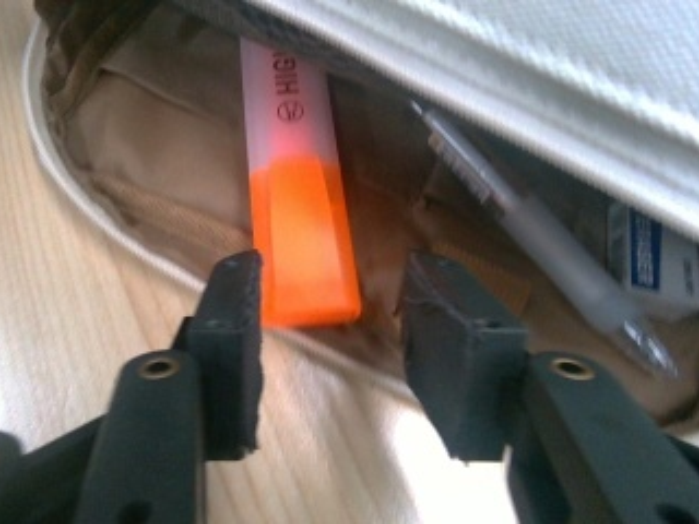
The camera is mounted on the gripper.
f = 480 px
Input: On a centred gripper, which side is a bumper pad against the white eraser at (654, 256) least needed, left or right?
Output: left
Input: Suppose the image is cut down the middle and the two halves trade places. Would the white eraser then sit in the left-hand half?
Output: yes
